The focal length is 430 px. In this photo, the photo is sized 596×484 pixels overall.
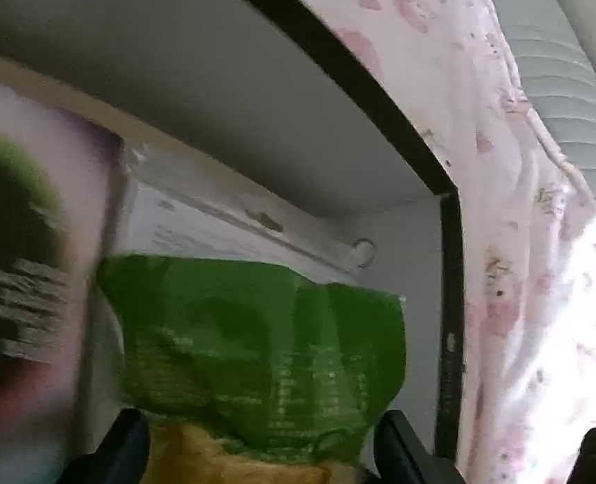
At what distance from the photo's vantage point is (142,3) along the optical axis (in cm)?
13.2

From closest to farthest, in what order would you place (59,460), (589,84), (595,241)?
(59,460) → (595,241) → (589,84)

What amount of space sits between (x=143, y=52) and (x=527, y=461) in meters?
0.52

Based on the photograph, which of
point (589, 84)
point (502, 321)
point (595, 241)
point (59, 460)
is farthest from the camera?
point (589, 84)

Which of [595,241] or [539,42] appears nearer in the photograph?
[595,241]

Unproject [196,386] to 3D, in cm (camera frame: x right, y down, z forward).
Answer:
(-2.7, 3.8, 10.8)

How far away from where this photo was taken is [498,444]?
373 millimetres

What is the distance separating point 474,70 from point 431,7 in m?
0.12

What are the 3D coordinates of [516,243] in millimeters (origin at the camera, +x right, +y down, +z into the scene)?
(259, -6, 466)

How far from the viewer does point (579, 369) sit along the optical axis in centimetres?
47.3

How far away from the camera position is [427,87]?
44.0 centimetres

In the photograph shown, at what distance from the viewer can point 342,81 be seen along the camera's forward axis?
0.18 metres

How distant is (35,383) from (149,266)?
0.176 feet

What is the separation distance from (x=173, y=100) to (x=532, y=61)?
2.811ft

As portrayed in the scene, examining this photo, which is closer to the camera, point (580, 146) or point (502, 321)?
point (502, 321)

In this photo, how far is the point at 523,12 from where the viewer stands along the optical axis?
2.654 feet

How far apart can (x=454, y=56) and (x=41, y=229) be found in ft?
1.87

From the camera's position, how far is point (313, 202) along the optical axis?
0.872 feet

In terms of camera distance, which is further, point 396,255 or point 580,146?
point 580,146

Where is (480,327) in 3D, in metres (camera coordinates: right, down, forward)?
(0.180, 0.077, 0.391)

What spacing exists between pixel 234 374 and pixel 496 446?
38.3cm

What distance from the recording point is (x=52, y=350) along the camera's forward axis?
12.1cm

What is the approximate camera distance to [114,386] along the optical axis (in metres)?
0.14
